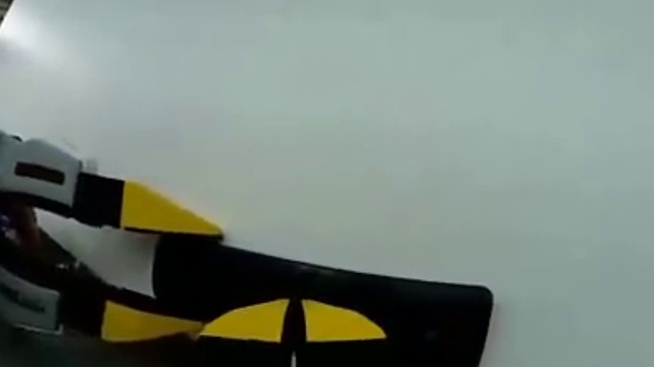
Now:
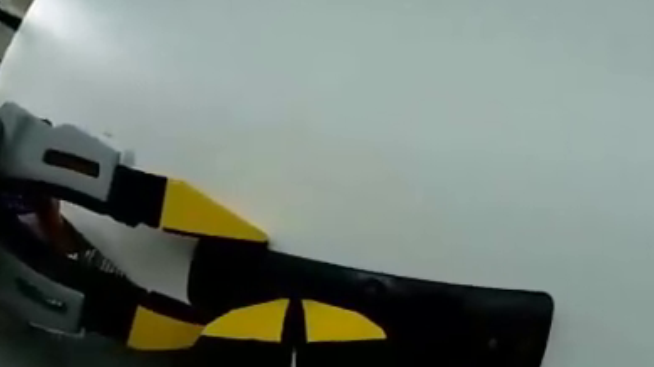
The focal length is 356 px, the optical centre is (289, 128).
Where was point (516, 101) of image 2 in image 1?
[453, 80]
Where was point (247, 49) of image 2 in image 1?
[198, 52]
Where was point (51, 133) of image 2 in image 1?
[20, 148]
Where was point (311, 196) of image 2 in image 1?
[259, 186]
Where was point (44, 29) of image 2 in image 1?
[14, 47]
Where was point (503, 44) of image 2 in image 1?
[439, 26]
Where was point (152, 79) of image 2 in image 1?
[113, 88]
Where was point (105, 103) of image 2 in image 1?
[71, 114]
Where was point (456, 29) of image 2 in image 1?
[392, 15]
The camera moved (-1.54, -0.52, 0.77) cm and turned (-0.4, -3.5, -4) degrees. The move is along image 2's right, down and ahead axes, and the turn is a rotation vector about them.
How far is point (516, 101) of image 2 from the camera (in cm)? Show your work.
In image 1: (453, 80)
Lens distortion: too large to triangulate
Depth by eye ≈ 12.6 cm
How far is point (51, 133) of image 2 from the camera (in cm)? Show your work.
In image 1: (20, 148)
Lens distortion: too large to triangulate
Depth by eye ≈ 12.3 cm
